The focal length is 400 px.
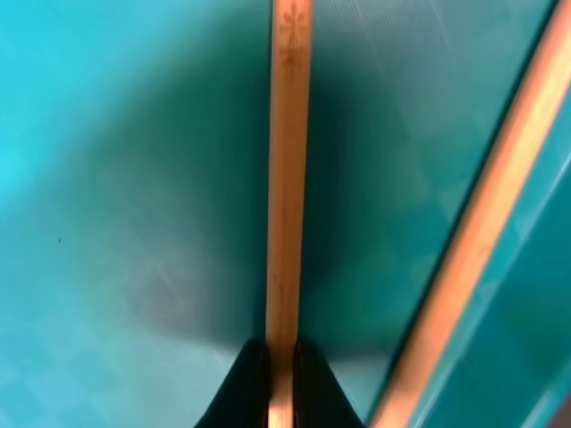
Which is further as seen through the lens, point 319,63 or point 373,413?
point 373,413

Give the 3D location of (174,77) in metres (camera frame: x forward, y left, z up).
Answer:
(0.075, 0.021, 0.026)

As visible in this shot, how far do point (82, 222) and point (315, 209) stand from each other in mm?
51

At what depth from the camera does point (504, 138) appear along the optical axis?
0.080 m

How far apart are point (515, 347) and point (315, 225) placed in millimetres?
53

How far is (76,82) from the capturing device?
7.7cm

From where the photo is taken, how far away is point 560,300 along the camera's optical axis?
84 millimetres

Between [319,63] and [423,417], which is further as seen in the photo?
[423,417]

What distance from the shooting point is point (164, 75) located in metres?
0.075

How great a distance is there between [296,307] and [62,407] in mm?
70

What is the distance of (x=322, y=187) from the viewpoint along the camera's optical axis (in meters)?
0.083

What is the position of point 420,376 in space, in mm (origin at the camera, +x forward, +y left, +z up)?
(99, -33, -40)

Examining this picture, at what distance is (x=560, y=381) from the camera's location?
0.084 metres

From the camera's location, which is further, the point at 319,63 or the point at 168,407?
the point at 168,407

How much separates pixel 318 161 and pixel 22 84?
60 millimetres

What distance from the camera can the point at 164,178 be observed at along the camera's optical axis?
83mm

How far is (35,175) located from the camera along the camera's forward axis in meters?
0.084

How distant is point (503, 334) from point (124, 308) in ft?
0.289

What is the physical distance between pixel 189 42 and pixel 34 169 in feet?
0.140

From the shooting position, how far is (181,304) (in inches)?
3.67

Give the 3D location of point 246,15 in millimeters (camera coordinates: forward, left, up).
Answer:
(72, 7, 36)
